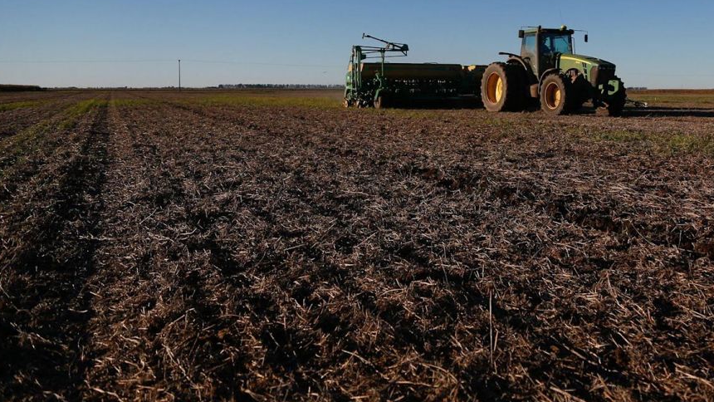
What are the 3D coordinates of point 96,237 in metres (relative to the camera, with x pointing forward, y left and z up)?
(4.61, 2.27, -0.31)

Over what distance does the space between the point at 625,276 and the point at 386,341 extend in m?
1.81

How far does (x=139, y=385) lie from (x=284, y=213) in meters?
2.91

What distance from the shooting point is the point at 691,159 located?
25.6ft

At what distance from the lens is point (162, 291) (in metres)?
3.40

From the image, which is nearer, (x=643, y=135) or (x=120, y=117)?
(x=643, y=135)

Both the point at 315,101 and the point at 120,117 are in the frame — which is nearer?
the point at 120,117

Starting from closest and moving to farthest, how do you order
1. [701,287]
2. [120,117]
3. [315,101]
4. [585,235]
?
[701,287] → [585,235] → [120,117] → [315,101]

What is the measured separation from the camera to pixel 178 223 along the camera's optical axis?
197 inches

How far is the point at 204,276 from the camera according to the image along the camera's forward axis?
3678 mm

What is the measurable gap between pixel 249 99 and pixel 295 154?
3737 centimetres

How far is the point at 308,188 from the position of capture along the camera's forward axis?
20.9ft

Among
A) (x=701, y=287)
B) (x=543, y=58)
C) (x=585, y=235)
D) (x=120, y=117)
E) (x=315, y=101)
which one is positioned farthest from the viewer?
(x=315, y=101)

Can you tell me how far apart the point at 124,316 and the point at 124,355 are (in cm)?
47

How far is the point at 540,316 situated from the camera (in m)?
3.00

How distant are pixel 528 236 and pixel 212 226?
110 inches

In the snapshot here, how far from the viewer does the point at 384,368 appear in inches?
100

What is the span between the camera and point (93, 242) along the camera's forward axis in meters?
4.51

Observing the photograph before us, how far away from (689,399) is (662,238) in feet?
7.54

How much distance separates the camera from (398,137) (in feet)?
38.7

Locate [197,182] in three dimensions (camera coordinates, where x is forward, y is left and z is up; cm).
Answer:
(699, 211, 25)

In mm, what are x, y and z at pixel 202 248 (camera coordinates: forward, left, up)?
(4260, 1238, -384)

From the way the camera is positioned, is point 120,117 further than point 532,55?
Yes
